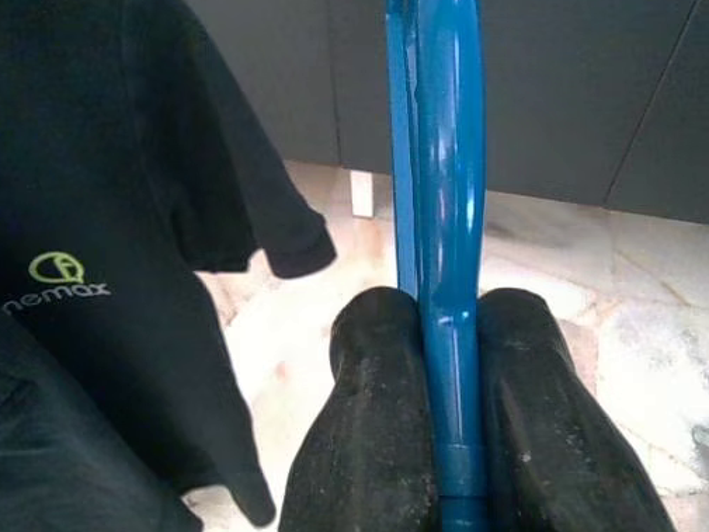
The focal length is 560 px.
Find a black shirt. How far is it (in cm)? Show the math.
Pixel: (75, 278)
Edges: (23, 322), (248, 107)
Size in the image = sqrt((248 - 23)^2 + (322 - 107)^2) = 311 px
True size: about 17.9 cm
Depth = focal length * true size / size in the image = 560 * 17.9 / 311 = 32.2 cm
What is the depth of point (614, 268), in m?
0.99
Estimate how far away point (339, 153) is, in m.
0.79
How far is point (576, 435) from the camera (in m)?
0.06
